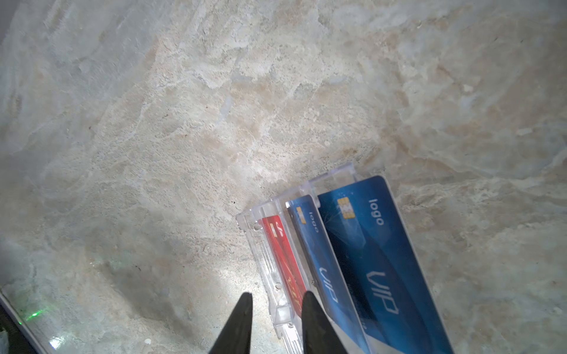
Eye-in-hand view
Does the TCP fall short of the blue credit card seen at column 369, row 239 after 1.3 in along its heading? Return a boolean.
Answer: False
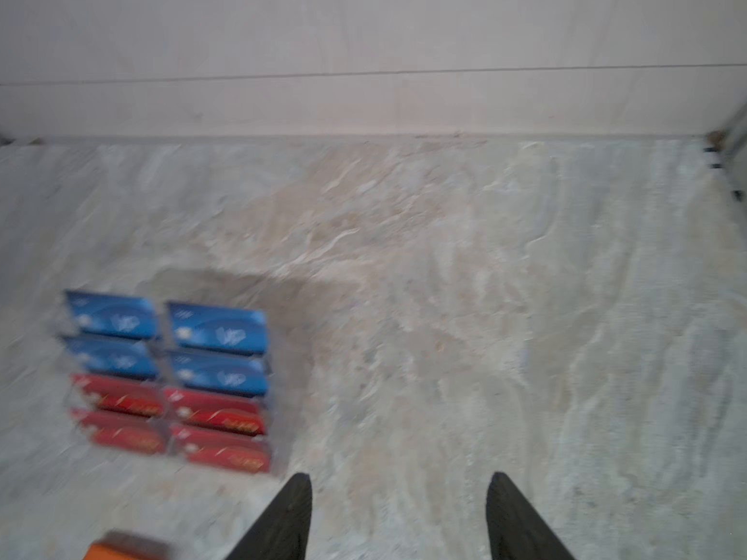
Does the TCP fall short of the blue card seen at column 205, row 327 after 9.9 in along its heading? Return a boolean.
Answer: False
